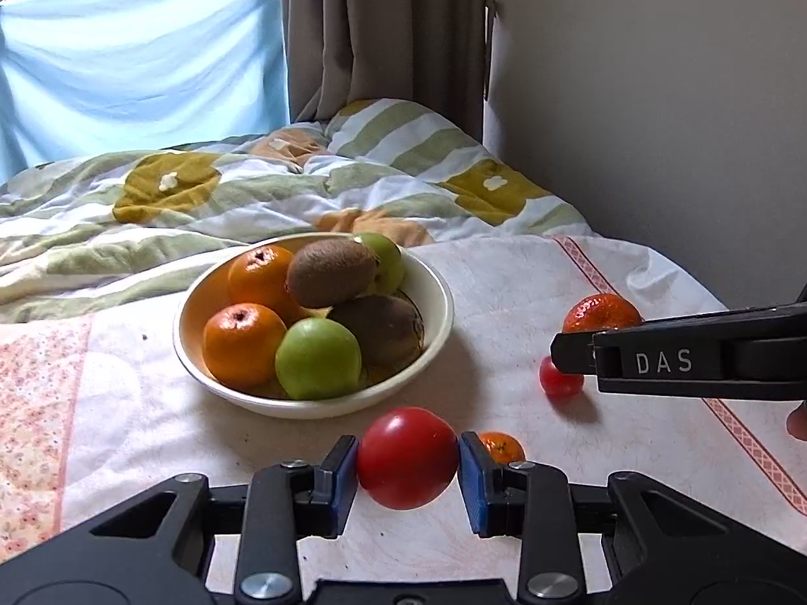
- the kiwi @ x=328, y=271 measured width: 4.4 cm
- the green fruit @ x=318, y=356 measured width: 5.1 cm
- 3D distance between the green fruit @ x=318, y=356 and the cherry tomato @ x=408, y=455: 15.4 cm
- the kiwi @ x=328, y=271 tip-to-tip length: 6.3 cm
